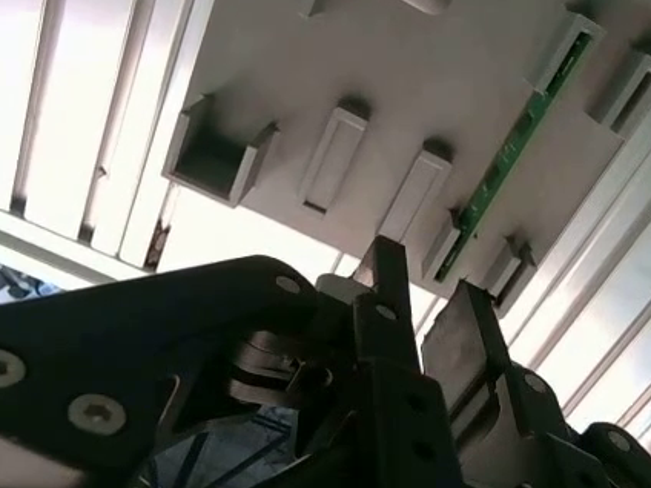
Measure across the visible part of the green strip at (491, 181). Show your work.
True size ≈ 13.3 cm
Opposite edges: (436, 273), (583, 32)
Size in pixels = √((583 - 436)² + (273 - 32)²) = 282 px
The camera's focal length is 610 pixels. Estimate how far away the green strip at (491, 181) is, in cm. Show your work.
Distance from the camera = focal length · true size / size in pixels = 610 · 13.3 / 282 = 28.8 cm
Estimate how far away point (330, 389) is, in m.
0.117
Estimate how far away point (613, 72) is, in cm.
29.0
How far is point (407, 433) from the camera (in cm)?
8.6
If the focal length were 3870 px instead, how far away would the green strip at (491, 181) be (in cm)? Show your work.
Distance from the camera = focal length · true size / size in pixels = 3870 · 13.3 / 282 = 182.5 cm
